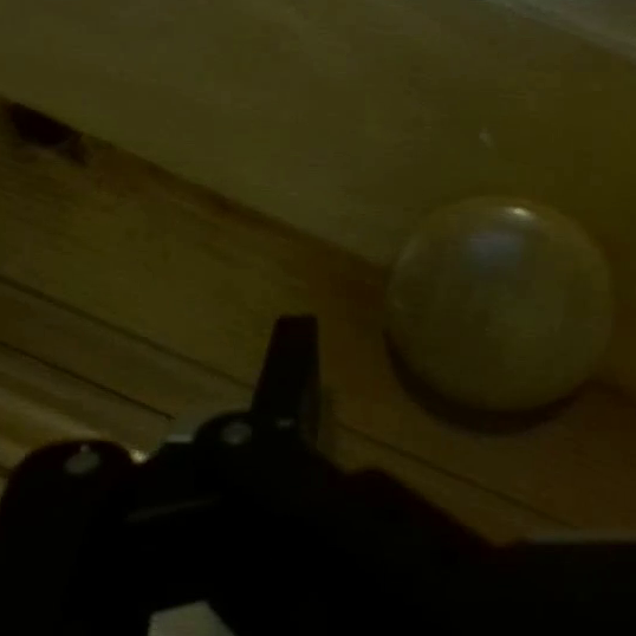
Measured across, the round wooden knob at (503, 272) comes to 4 cm.
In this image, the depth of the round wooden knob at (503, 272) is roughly 17 cm.
